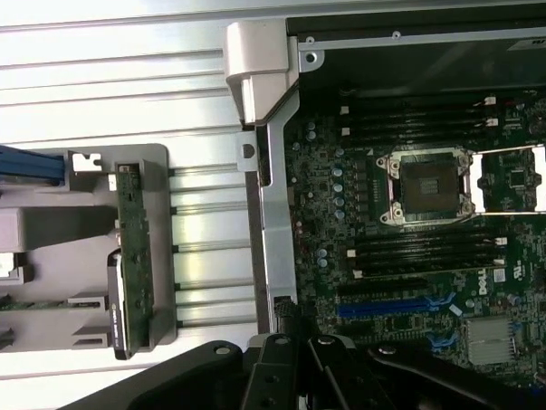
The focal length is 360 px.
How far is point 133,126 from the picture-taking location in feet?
1.210

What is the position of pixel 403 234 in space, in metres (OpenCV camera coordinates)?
(0.129, 0.030, 0.351)

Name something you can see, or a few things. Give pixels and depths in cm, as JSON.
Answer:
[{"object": "gpu", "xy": [132, 257], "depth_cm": 30.4}, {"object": "motherboard", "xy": [421, 257], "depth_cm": 35.1}]

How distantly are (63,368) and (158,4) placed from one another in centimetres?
39.5

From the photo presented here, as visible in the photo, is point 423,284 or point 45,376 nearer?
point 423,284

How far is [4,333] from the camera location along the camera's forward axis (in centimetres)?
35.7

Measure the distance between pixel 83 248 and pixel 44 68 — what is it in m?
0.192

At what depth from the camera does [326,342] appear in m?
0.108

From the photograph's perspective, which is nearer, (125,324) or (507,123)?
(125,324)

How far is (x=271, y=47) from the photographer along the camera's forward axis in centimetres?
20.1

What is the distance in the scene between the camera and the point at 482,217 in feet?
1.156

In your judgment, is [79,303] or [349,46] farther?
[79,303]

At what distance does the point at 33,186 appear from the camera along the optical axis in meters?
0.311

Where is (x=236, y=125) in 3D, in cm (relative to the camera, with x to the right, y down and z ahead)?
(-3.7, -8.2, 36.8)

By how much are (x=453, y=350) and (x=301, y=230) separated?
7.79 inches

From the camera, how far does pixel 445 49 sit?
217mm

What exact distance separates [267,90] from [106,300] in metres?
0.266

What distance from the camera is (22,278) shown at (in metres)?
0.351
